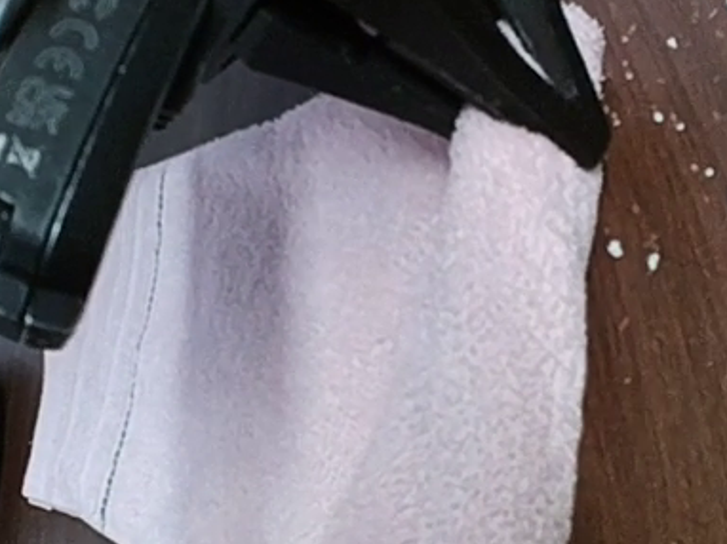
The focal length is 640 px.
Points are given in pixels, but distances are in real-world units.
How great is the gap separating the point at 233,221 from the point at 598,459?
0.14m

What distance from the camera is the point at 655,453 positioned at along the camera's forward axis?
4.62 inches

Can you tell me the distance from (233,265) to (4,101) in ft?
0.46

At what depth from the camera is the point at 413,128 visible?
170 mm

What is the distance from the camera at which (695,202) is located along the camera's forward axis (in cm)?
13.0

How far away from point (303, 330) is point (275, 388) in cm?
1.8

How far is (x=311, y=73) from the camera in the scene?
5.20 inches

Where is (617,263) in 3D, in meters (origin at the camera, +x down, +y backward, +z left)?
(-0.002, -0.137, -0.058)

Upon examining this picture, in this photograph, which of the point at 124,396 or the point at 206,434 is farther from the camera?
the point at 124,396

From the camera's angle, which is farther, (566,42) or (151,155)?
(151,155)

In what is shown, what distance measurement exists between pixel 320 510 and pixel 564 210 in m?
0.09

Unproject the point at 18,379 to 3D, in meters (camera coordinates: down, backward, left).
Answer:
(0.061, -0.332, 0.201)

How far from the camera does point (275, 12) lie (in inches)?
4.73

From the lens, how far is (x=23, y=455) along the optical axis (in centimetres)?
29.6

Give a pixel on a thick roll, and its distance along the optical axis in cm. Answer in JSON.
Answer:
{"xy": [516, 446], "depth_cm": 10.0}

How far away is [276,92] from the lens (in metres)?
0.25

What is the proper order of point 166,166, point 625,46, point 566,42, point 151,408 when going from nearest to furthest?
1. point 566,42
2. point 625,46
3. point 151,408
4. point 166,166

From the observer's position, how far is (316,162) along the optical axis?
0.19m
